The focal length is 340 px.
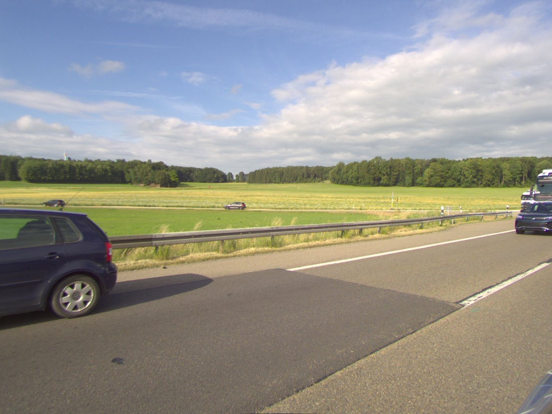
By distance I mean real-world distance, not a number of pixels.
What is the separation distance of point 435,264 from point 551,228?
39.9ft

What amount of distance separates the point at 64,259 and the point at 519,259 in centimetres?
1030

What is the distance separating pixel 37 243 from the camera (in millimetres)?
4875

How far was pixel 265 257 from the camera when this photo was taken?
9.66m

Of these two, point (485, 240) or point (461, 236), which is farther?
point (461, 236)

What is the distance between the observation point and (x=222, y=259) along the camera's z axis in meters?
9.41

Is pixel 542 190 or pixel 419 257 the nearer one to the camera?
pixel 419 257

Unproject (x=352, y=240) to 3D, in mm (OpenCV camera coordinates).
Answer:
(3068, 1301, 13760)

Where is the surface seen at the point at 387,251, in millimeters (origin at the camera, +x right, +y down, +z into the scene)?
(3612, 1387, 11005)

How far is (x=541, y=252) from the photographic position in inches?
411

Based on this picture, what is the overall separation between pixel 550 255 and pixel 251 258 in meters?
8.73

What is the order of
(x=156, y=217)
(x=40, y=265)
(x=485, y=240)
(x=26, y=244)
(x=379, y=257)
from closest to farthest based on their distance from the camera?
(x=40, y=265)
(x=26, y=244)
(x=379, y=257)
(x=485, y=240)
(x=156, y=217)

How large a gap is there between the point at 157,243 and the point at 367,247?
6764 mm

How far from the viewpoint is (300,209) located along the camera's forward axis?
220 ft

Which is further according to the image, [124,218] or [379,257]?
[124,218]

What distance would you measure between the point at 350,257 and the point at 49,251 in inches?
295

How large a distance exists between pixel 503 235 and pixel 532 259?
26.7ft

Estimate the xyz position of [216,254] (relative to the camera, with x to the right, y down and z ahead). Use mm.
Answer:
(-1666, 1296, 9746)

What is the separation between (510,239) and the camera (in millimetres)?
14418

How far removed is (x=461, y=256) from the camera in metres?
9.81

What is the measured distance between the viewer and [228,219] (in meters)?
46.1

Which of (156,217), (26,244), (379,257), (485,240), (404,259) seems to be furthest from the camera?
(156,217)

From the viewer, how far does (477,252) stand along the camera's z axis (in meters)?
10.7
